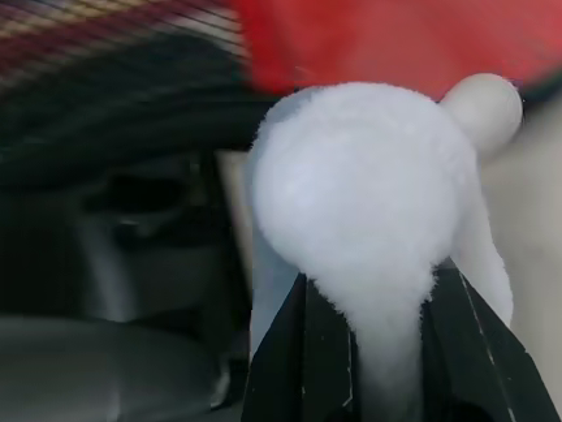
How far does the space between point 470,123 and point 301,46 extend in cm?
8.8

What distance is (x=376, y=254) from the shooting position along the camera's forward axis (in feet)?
0.23

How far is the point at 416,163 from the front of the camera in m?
0.08

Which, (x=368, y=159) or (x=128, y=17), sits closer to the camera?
(x=368, y=159)

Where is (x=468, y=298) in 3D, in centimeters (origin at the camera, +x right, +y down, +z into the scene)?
(2.6, 1.2, 6.9)

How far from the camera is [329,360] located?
63mm

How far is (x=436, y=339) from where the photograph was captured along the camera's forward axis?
65mm

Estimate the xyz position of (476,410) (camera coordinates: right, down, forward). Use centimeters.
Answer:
(2.3, 2.4, 5.9)

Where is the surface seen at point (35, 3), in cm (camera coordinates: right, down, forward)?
(-7.5, -6.4, 16.0)

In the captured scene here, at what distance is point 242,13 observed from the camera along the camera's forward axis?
16.3cm

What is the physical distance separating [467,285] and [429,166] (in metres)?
0.02

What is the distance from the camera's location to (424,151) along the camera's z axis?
79mm

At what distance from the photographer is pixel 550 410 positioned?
0.196 ft

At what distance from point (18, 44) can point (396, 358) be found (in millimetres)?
148

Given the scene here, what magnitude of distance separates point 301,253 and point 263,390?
0.77 inches

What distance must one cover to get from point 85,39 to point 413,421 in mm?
144

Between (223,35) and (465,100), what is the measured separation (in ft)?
0.30

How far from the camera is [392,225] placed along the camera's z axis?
7.1cm

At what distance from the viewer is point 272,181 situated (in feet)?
0.25
